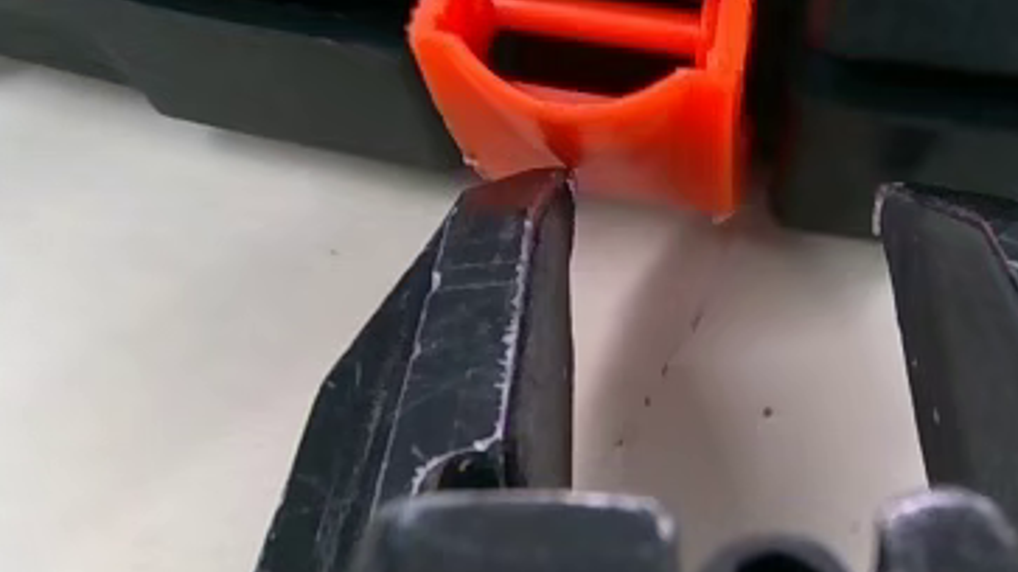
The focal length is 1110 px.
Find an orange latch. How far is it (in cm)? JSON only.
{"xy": [601, 82], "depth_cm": 9.9}
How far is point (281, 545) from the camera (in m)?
0.06
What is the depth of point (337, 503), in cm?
6.3
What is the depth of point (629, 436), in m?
0.12
